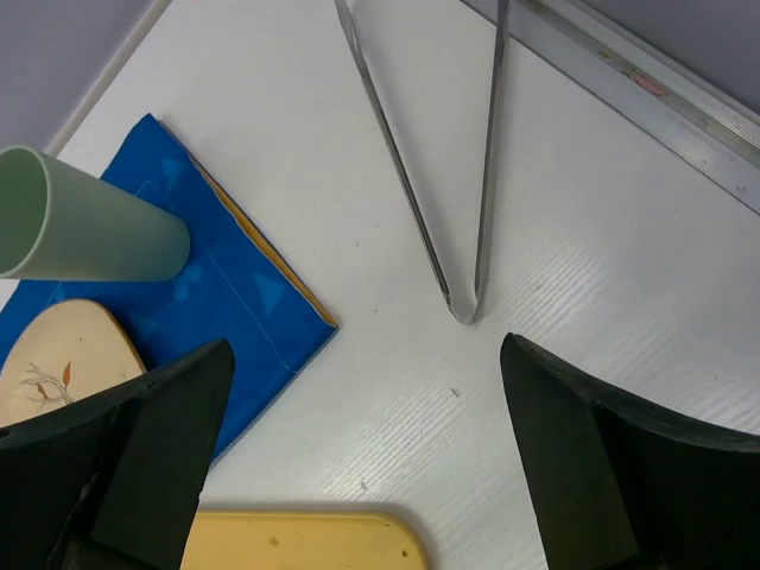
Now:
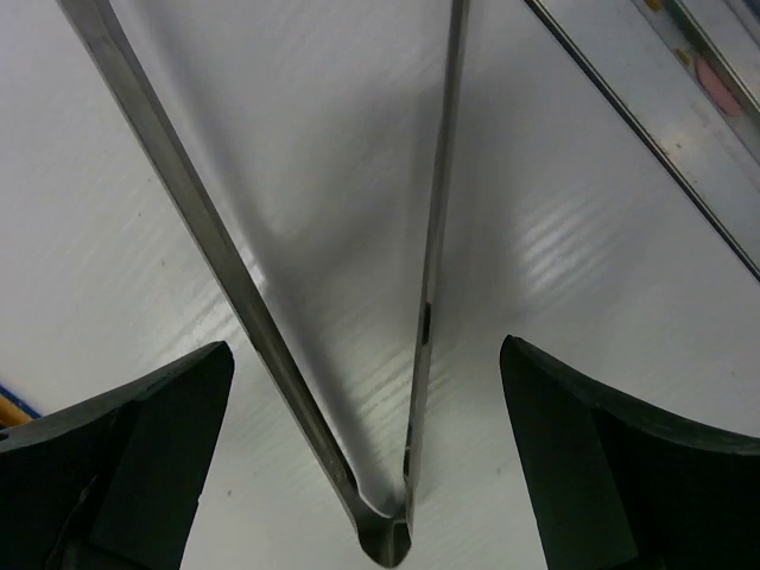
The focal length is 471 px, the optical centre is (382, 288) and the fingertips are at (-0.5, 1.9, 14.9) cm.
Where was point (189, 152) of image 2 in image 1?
[391, 131]
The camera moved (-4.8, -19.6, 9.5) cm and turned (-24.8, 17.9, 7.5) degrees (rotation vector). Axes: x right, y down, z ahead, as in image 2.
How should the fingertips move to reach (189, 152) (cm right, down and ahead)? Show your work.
Match in image 1: (391, 131)
Lens distortion: small
With the camera's turn undone = (391, 131) rotated by (24.8, -17.9, -7.5) degrees = (169, -165)
Parallax in y = -165 - 152 = -317 px
Pixels from centre = -165 - 288 = -453 px
Depth = (focal length * move down - pixels from centre * move ahead) / parallax = (471 * (-19.6) - (-453) * 9.5) / (-317) = (-9231.6 - (-4303.5)) / (-317) = -4928.1 / (-317) = 15.5 cm
Right of the camera = (x - centre x) * depth / focal length = (189 - 382) * 15.5 / 471 = -6.4 cm
Down from the camera = (y - centre y) * depth / focal length = (152 - 288) * 15.5 / 471 = -4.5 cm
From the fingertips = (right, down, depth) - fingertips = (-6.4, -4.5, 15.5) - (-0.5, 1.9, 14.9) = (-5.9, -6.4, 0.6) cm
Between the fingers? no
